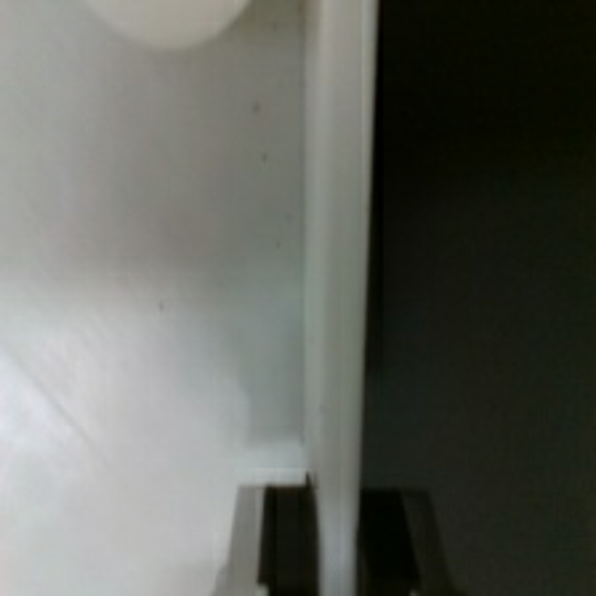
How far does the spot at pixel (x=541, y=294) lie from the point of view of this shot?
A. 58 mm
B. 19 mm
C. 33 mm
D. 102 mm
D.
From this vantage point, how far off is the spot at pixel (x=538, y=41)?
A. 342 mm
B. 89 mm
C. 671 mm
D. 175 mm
B.
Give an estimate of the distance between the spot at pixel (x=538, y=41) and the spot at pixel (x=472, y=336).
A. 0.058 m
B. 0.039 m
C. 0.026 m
B.
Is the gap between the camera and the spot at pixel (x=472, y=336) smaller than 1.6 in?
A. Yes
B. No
B.
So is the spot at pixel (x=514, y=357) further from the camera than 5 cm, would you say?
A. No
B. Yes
B.
